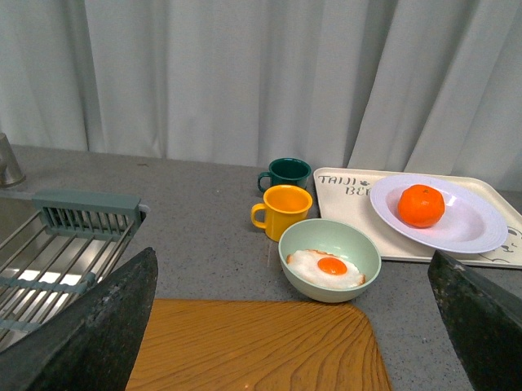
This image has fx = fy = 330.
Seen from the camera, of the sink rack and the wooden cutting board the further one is the sink rack.
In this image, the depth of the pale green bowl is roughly 46.4 cm.
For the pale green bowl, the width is 13.6 cm.
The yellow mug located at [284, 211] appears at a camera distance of 48.9 cm.
